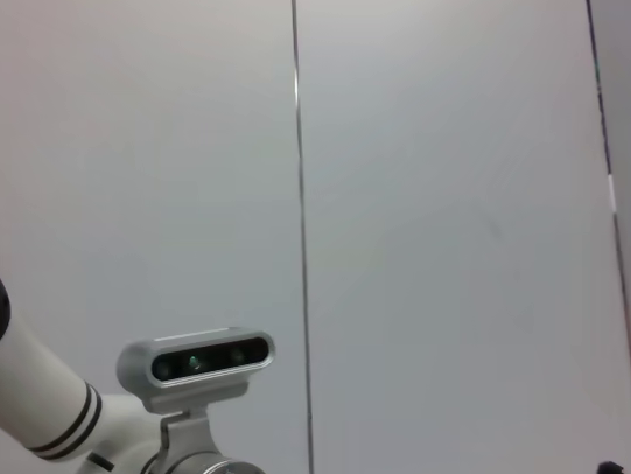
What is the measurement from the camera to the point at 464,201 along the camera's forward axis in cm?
82.6

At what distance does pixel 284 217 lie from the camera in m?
0.767

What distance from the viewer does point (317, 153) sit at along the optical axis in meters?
0.789

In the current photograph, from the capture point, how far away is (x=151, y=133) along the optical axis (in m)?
0.746

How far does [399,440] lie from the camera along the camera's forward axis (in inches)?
29.83

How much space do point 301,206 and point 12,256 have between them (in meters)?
0.296

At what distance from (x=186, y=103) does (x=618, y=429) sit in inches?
24.21

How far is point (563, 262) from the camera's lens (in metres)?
0.845

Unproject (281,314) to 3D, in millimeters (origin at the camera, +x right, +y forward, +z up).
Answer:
(-36, 749, -83)

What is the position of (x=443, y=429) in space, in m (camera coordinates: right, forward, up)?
(0.140, 0.771, -0.210)

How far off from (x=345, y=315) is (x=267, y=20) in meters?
0.341

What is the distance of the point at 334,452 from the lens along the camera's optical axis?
739 mm

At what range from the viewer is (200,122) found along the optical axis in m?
0.761

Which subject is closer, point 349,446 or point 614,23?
point 349,446

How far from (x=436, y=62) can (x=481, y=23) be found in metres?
0.083

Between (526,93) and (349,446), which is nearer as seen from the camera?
(349,446)

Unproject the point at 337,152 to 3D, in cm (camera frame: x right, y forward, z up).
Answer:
(2.5, 79.6, 9.5)

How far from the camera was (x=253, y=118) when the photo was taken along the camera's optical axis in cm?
77.7

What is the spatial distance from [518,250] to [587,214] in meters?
0.107

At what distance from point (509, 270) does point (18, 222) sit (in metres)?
0.535
